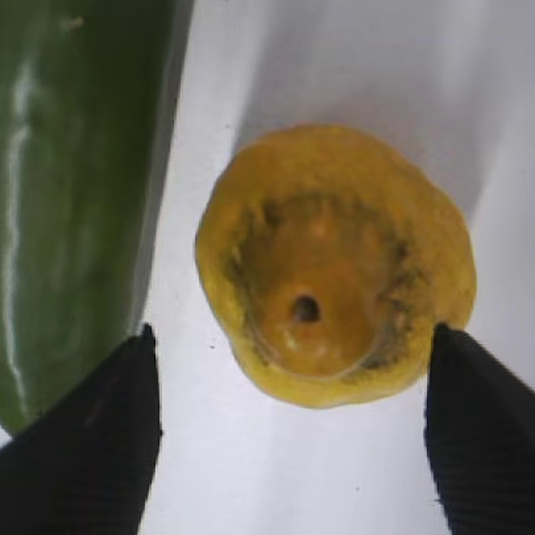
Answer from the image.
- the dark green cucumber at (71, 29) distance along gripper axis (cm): 4.7
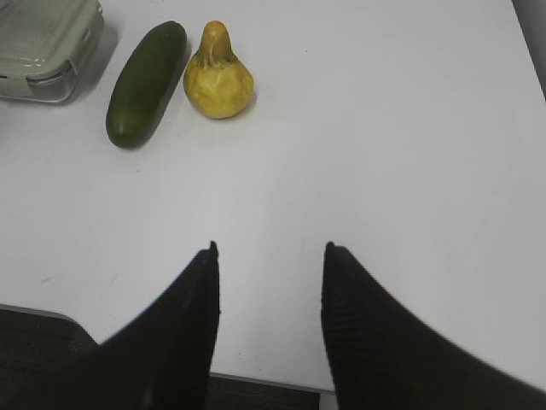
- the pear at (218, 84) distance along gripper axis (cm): 30.4
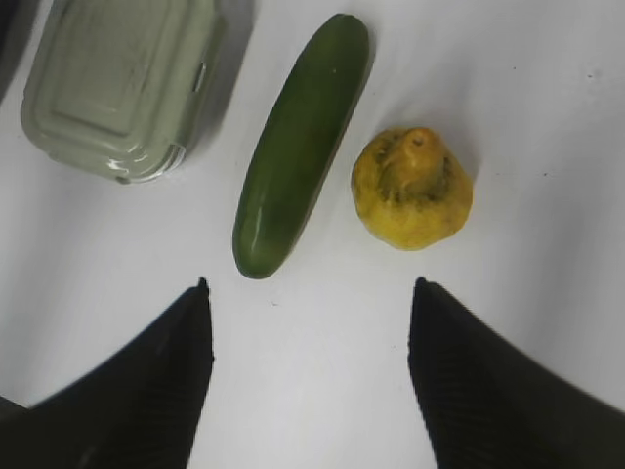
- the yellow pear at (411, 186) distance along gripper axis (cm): 12.7
